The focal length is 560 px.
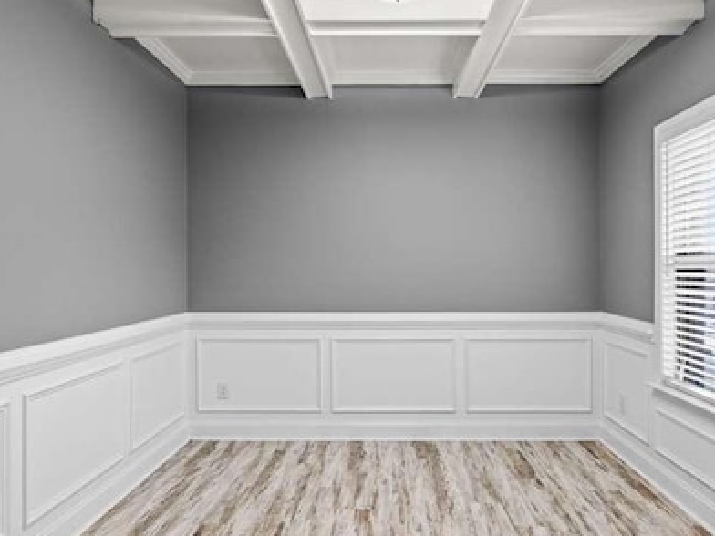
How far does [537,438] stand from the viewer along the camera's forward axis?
13.9ft

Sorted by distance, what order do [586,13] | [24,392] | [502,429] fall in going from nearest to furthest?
[24,392] → [586,13] → [502,429]

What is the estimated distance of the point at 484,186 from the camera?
433 cm

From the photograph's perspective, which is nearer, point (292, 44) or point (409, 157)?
point (292, 44)

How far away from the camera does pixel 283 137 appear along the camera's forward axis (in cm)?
443

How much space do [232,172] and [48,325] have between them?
210cm

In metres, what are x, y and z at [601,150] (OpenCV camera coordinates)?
(1.89, -0.91, 4.27)

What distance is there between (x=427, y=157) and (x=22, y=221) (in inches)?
110

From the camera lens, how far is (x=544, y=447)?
159 inches

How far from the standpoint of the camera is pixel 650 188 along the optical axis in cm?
350

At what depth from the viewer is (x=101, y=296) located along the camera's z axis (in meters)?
3.15

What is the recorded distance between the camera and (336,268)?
439 centimetres

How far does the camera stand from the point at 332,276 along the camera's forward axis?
14.4ft

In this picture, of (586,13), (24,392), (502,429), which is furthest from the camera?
(502,429)

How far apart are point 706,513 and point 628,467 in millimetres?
859

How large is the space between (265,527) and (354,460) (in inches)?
42.8

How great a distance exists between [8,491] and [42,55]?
1.92 metres

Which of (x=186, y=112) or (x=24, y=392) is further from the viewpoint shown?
(x=186, y=112)

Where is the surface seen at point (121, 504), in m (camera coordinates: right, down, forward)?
(-1.32, 1.33, 3.21)

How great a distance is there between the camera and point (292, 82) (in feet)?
14.4

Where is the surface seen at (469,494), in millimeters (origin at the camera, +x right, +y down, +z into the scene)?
(660, 1326, 3210)

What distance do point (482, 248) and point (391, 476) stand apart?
184 cm

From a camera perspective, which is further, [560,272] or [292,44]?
[560,272]
